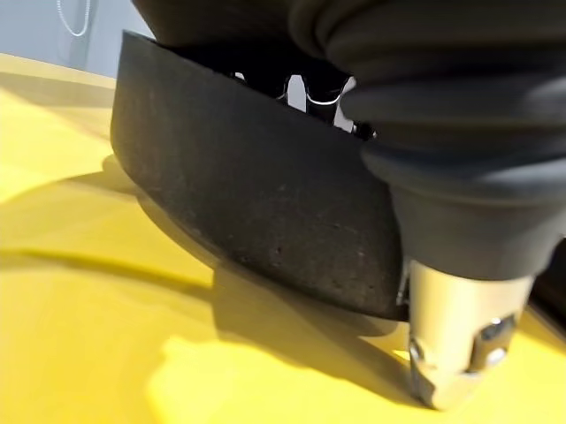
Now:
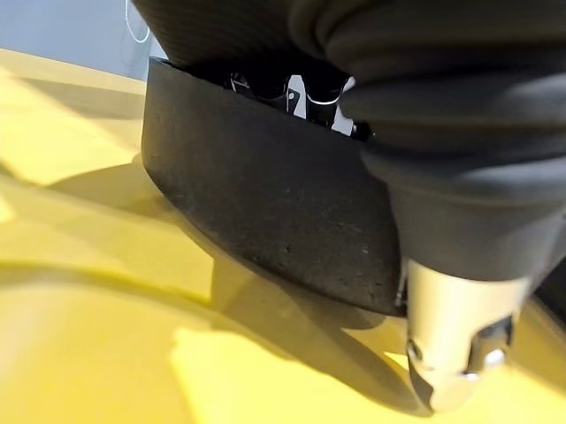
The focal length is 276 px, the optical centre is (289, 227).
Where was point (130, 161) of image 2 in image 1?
[106, 154]
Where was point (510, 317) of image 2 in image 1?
on the gripper
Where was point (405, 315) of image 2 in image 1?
on the gripper
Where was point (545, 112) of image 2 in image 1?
on the gripper
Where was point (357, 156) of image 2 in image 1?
on the gripper
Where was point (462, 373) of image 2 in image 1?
on the gripper
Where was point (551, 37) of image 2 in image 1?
on the gripper
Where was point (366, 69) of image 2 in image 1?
on the gripper
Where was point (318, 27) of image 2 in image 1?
on the gripper
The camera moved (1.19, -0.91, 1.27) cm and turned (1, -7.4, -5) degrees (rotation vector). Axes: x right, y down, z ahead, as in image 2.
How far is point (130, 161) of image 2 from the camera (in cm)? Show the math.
Same point in image 1: (106, 154)
Lens distortion: small
Corrected for the turn = (106, 154) rotated by (-1, 7.4, 5) degrees = (160, 151)
Parallax in x = 160 - 130 = 30 px
Pixels from centre = 160 - 289 = -129 px
Depth = (focal length · move right - pixels from centre · move ahead) / parallax = (276 · 1.19 - (-129) · 1.27) / 30 = (328.44 - (-163.83)) / 30 = 492.27 / 30 = 16.4 cm
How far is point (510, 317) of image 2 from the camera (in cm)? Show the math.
Same point in image 1: it moves with the camera, so can't triangulate
Depth by eye ≈ 6.3 cm
